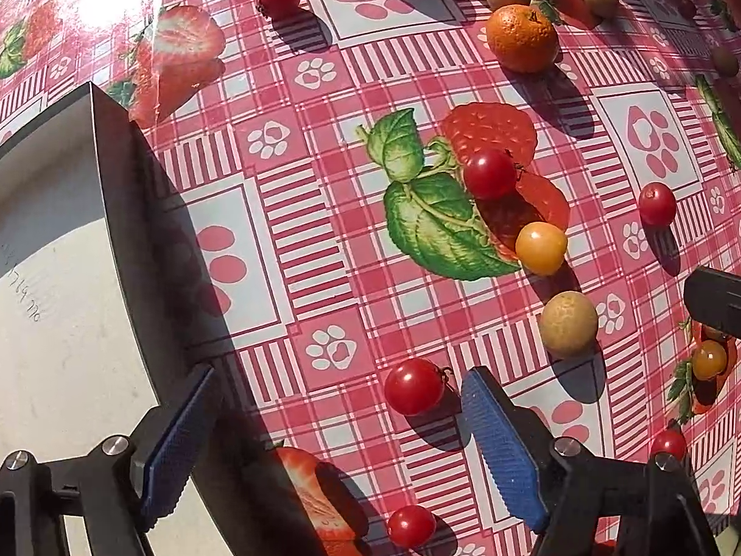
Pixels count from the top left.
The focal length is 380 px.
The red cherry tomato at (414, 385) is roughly 2 centimeters across.
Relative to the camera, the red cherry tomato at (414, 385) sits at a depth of 13 centimeters.
